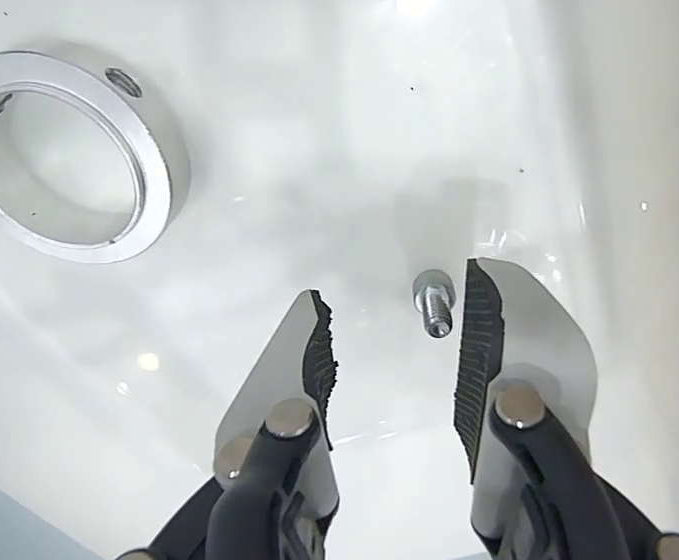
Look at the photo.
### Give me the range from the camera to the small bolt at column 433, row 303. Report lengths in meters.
0.137 m

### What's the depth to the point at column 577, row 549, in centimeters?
5.9 cm

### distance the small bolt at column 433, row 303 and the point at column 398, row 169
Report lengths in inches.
1.5 in

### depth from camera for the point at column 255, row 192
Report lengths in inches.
5.2 in

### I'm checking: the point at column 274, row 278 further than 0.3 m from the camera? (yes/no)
no

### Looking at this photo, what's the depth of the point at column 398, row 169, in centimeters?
12.3 cm

